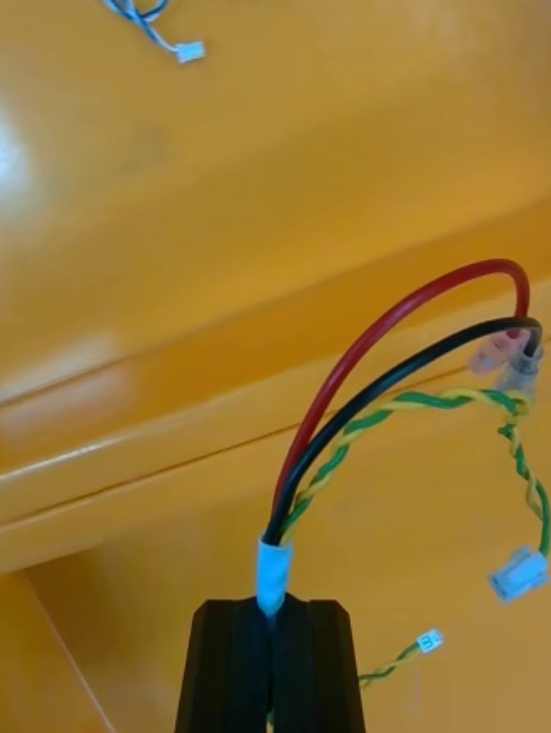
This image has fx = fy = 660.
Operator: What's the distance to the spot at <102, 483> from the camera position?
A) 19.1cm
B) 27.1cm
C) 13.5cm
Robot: A)
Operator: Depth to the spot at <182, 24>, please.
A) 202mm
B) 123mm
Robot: A)
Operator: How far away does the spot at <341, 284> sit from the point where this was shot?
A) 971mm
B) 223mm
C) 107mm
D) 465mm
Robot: B)
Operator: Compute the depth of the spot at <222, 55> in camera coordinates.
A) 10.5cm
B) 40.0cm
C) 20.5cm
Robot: C)
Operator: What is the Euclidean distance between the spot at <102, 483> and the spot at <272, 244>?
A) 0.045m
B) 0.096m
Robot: B)
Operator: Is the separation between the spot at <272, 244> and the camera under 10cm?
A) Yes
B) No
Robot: B)
